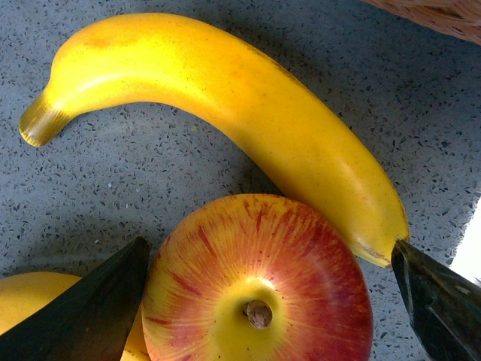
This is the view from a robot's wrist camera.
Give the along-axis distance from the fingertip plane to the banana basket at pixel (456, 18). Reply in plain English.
8.1 centimetres along the approach axis.
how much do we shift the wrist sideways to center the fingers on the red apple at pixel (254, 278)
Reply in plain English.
Just about 0.5 centimetres to the left.
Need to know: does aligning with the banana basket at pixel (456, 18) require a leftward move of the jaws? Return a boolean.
false
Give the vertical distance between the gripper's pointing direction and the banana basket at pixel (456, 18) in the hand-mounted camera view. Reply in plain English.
Shift 6.7 centimetres up to line up.
